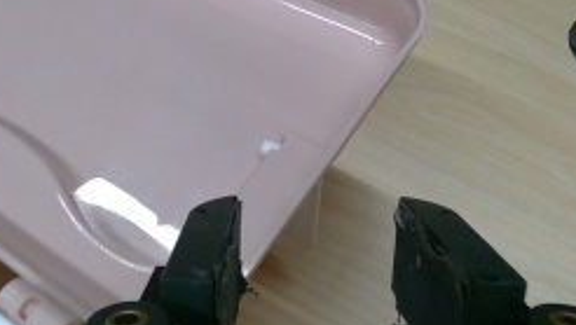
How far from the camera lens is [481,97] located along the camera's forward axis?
28.5 centimetres

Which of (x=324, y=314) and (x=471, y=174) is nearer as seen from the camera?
(x=324, y=314)

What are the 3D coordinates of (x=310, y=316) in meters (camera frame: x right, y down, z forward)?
(0.010, 0.073, 0.236)

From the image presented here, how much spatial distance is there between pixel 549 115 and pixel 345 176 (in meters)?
0.114

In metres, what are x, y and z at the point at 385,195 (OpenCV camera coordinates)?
(0.050, 0.017, 0.262)

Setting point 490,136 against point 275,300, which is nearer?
point 275,300

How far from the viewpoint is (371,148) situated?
275 mm

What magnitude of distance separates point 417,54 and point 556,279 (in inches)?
5.58

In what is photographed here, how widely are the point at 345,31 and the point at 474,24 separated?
0.403 feet

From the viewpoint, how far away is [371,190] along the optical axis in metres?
0.264

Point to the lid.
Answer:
(106, 66)

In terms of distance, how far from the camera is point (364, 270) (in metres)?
0.245

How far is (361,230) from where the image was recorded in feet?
0.834

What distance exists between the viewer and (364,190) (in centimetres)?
26.4

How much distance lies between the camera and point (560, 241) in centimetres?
24.5

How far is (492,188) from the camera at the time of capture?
10.23 inches

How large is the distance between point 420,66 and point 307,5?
3.87 inches

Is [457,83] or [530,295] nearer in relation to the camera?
[530,295]
